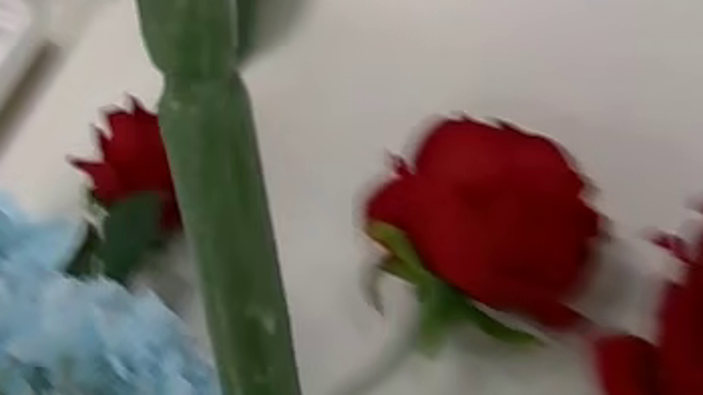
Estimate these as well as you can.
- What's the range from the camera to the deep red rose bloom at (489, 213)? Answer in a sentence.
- The estimated depth of the deep red rose bloom at (489, 213) from the camera is 268mm.
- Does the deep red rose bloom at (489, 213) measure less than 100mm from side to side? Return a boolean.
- true
